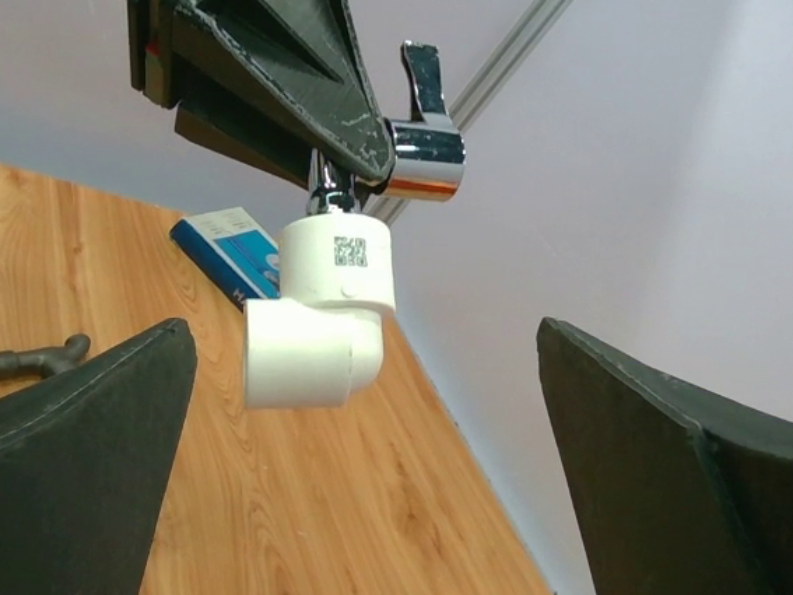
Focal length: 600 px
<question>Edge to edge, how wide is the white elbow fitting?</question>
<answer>Approximately 5 cm.</answer>
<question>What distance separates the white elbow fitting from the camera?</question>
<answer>17 cm or so.</answer>
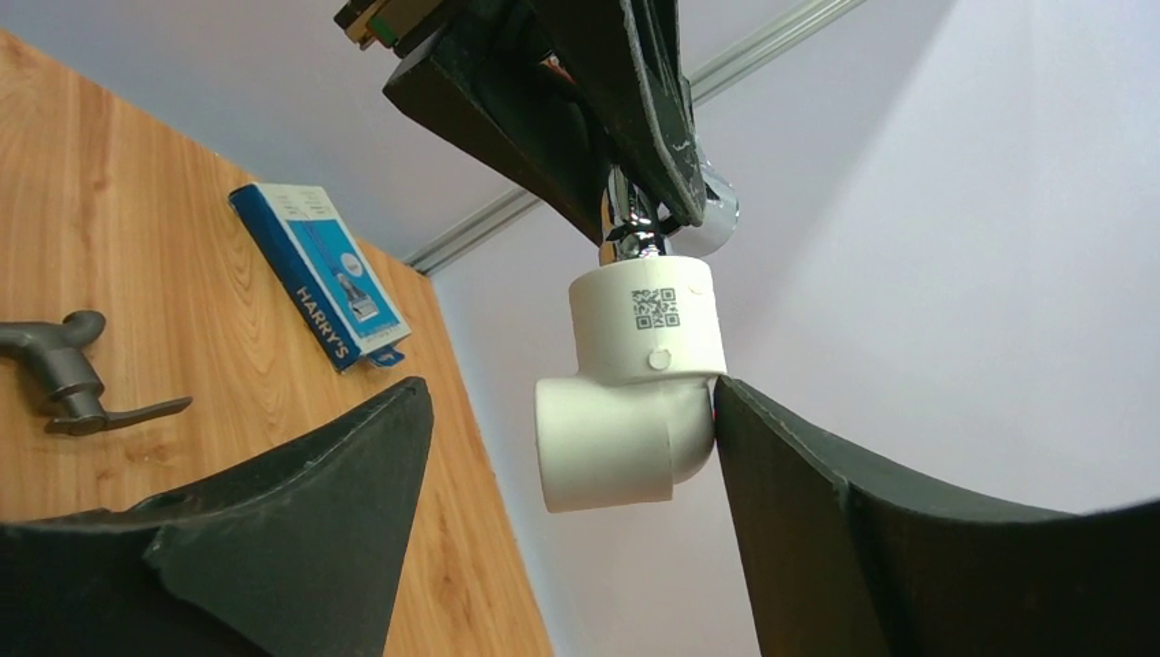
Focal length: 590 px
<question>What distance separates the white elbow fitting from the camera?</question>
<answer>13 cm or so.</answer>
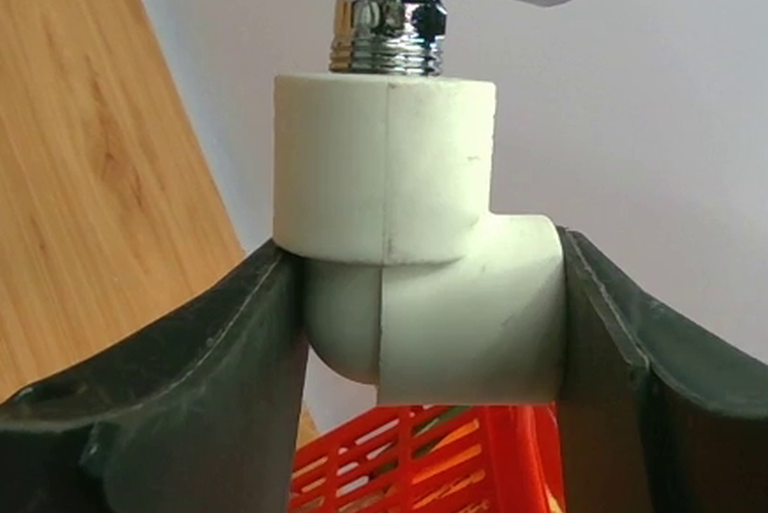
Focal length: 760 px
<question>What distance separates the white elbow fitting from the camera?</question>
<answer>12 cm or so.</answer>
